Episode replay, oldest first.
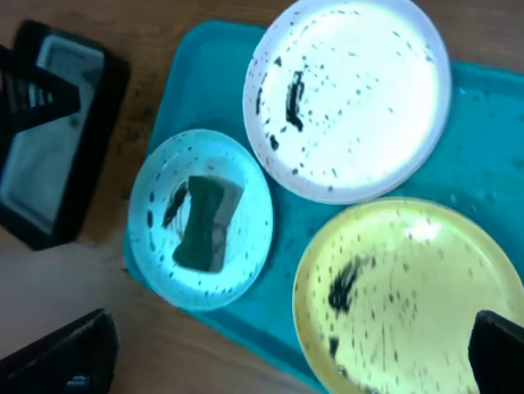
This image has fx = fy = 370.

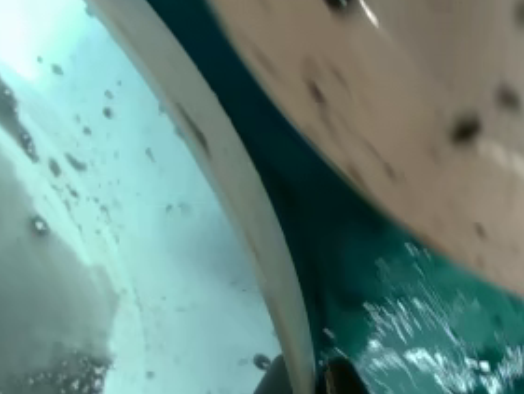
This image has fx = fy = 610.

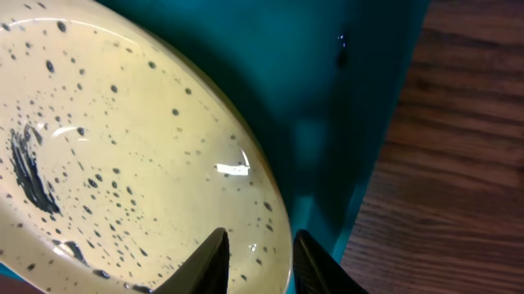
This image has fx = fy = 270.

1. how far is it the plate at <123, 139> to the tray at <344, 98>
About 8.9 cm.
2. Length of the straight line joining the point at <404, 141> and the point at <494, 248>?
Around 5.8 cm, point to point.
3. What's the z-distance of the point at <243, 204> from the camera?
Around 10.8 cm.
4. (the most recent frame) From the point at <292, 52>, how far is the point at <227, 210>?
They're about 6.8 cm apart.
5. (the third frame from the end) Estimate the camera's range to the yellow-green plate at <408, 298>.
30.2 cm, roughly.
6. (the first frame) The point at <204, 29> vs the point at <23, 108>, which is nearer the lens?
The point at <23, 108> is nearer.
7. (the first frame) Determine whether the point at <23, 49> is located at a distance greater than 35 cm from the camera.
yes
